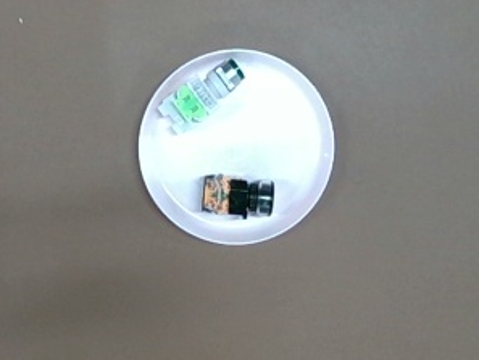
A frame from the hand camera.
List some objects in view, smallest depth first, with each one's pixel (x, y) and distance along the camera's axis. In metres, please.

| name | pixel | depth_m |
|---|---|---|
| small bottle | [187, 107] | 0.572 |
| small bottle | [223, 194] | 0.586 |
| white round plate | [276, 125] | 0.599 |

